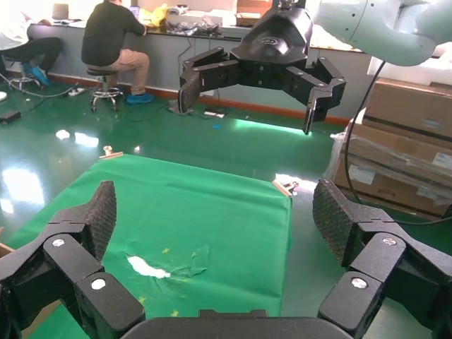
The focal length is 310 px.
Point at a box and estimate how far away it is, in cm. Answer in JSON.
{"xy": [441, 116], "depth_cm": 161.1}
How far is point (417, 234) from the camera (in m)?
1.845
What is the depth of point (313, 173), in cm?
241.1
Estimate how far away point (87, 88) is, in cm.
400.6
